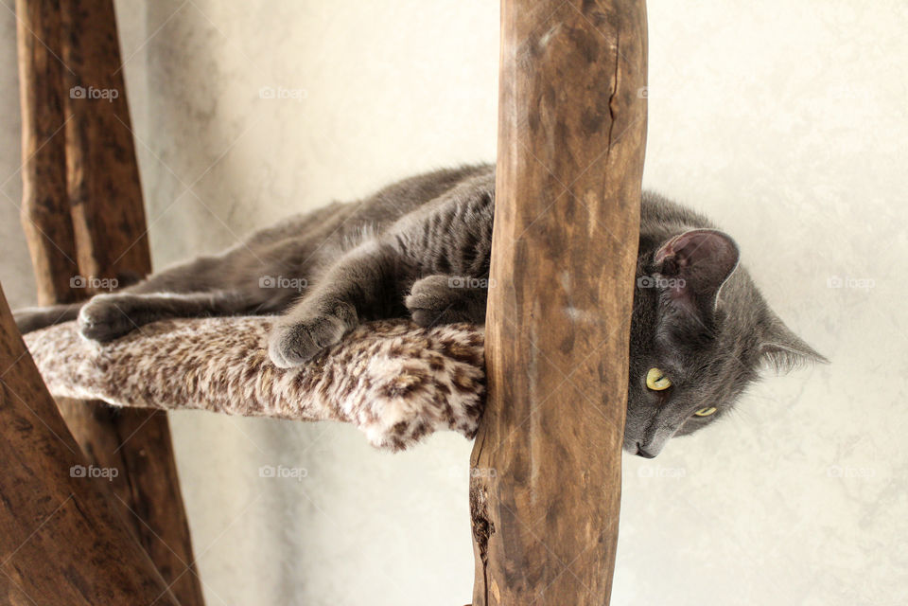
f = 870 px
Distance between the point at 185,393 and the furry platform at 248,381 please Answer: 7.0 cm
Identify the one closer to the camera: the point at 422,142 or the furry platform. Answer: the furry platform
How far into the scene is the gray cat, counting from the camera? Answer: 53.6 cm
how far is the gray cat at 447,284 from the point at 883,270 in real life Answer: 29.5 cm
